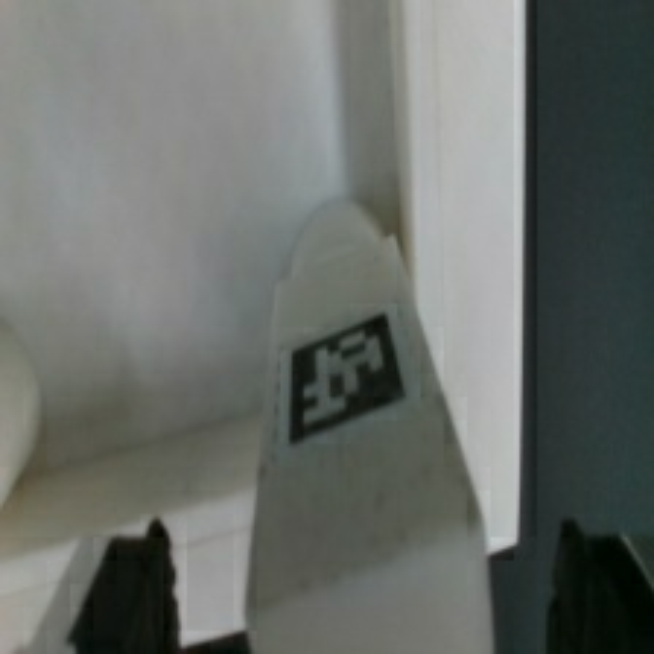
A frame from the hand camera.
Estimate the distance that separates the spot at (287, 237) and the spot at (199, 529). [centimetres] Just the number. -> 5.5
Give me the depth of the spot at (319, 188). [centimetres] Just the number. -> 13.9
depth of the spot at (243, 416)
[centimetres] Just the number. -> 15.3
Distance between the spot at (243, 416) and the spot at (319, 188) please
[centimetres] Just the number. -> 5.0
